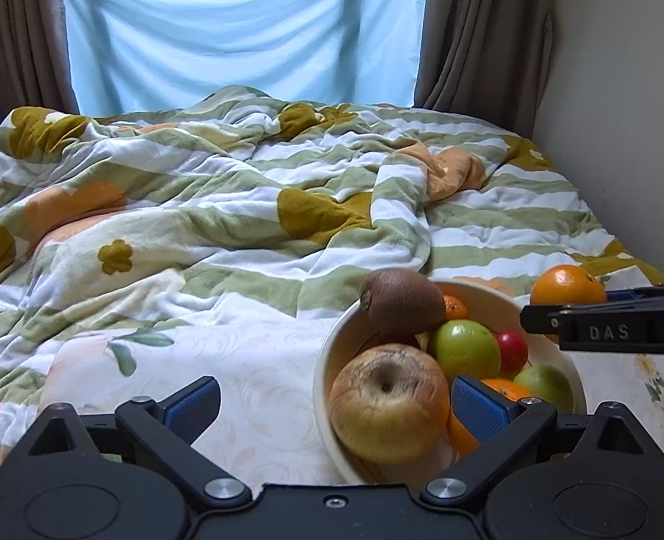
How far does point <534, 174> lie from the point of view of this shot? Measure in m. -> Its depth is about 0.855 meters.
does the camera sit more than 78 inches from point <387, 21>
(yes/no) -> no
